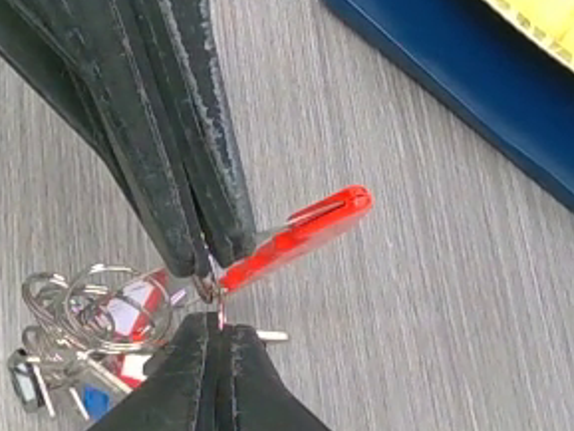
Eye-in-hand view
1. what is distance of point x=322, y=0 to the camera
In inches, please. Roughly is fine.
17 inches
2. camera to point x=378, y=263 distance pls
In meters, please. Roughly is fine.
0.39 meters
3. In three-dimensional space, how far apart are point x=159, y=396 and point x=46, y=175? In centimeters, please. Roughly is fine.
27 centimeters
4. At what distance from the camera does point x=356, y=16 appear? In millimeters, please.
414 millimeters
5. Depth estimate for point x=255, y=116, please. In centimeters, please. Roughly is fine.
39 centimeters
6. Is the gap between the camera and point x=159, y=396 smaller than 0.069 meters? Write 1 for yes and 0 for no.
0
